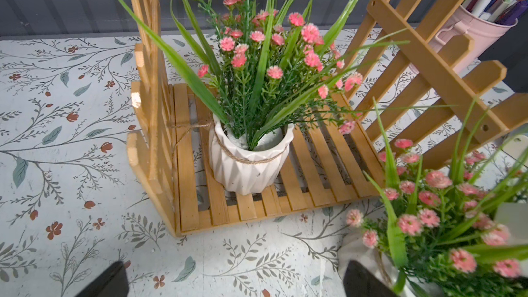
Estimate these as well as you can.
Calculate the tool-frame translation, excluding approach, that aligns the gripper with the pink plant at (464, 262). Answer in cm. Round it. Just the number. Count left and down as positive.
[-14, 3]

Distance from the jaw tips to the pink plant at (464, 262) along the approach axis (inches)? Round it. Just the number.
1

